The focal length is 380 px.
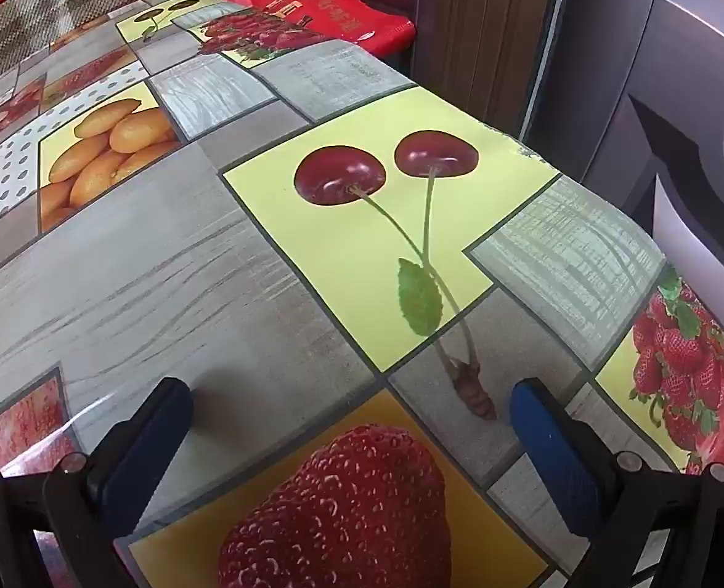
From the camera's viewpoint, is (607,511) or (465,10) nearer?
(607,511)

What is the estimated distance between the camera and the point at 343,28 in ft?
1.556

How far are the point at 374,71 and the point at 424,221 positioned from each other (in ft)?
0.415

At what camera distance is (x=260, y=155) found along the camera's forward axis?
0.555ft

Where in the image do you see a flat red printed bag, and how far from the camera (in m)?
(329, 8), 0.492 m

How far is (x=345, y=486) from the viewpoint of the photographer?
3.84 inches

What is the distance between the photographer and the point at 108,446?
6.8 cm

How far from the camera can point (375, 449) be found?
0.103 m

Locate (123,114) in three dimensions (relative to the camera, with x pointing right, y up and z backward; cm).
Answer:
(-16.1, 11.9, -19.8)

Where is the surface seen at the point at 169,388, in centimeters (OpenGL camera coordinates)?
(-5.4, -2.8, -9.6)

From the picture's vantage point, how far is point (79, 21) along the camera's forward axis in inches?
14.88

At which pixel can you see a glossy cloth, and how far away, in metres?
(121, 285), 0.131 metres

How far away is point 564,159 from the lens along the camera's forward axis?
1.296 ft

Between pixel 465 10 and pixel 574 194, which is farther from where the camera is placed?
pixel 465 10

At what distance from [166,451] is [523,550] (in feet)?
0.348

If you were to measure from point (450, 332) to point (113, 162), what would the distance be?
7.74 inches

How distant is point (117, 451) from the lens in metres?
0.067

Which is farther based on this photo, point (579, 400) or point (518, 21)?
point (518, 21)

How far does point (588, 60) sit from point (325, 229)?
1.189 feet
